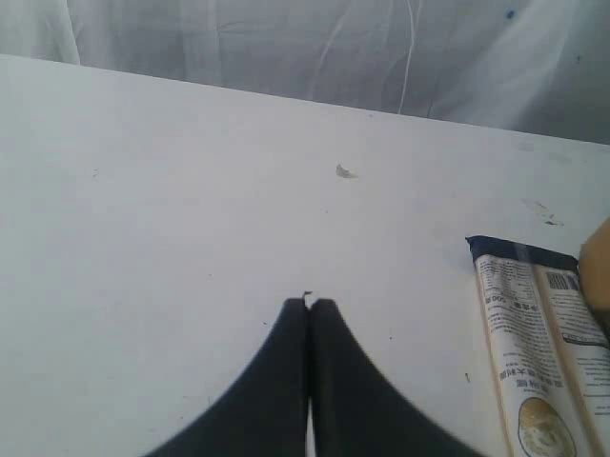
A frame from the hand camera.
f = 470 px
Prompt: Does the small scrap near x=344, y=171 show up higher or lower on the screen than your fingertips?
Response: Higher.

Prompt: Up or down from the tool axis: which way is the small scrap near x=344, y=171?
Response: down

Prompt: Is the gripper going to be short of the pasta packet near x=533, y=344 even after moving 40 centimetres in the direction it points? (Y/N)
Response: N.

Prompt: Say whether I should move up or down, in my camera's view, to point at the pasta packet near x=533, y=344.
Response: down

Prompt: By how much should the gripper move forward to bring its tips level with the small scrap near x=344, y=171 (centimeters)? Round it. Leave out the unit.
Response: 42

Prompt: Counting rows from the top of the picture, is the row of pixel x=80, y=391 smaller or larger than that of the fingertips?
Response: Larger.

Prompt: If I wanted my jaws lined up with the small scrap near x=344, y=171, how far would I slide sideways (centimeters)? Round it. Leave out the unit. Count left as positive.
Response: -5

